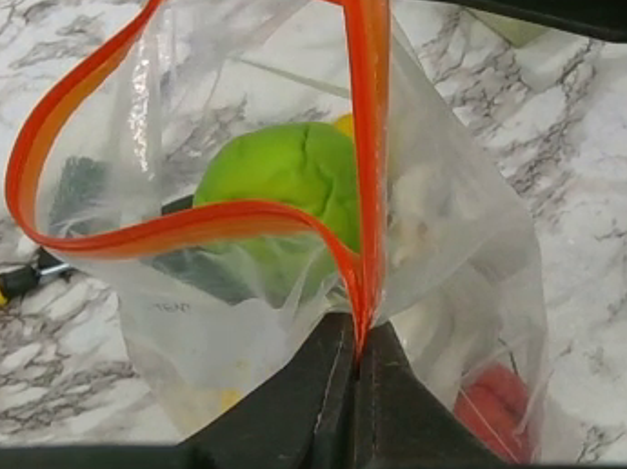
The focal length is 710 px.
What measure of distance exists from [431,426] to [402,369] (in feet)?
0.071

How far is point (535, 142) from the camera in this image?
460 mm

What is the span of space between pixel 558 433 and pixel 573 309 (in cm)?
7.4

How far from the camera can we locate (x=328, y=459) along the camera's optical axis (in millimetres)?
80

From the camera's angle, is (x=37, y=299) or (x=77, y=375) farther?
(x=37, y=299)

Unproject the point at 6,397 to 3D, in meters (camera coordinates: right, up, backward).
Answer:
(-0.159, -0.085, -0.386)

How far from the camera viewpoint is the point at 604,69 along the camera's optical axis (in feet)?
1.614

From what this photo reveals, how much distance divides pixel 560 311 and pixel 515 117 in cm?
14.6

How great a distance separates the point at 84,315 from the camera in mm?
408

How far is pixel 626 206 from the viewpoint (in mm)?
432

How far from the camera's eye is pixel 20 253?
431mm

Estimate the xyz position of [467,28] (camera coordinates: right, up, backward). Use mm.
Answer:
(114, 152, -518)

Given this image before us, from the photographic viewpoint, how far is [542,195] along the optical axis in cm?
43.9

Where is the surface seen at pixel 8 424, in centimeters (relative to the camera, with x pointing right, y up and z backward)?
(-15.5, -9.7, -37.8)

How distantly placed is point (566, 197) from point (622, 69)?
0.412 ft

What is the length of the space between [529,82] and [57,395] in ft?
1.174

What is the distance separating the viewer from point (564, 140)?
1.511 feet

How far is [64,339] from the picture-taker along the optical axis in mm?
402

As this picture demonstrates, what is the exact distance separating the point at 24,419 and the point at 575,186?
0.344m
